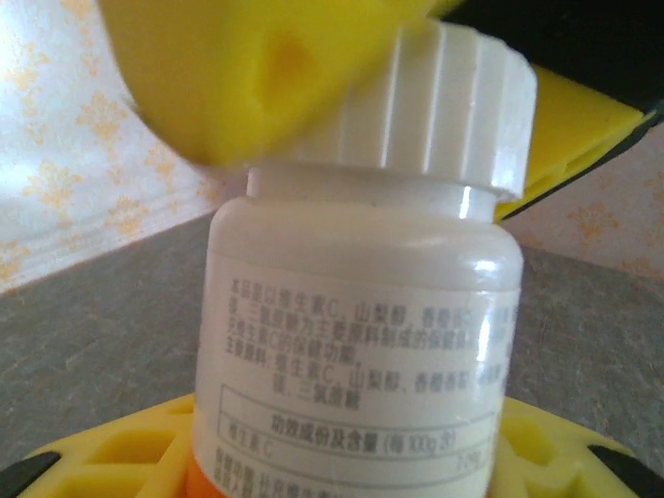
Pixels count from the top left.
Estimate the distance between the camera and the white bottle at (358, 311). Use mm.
50 mm

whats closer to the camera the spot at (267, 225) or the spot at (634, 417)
the spot at (267, 225)

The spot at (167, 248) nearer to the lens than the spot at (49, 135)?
nope

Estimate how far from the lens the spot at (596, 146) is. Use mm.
91 mm

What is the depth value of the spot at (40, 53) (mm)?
403 mm

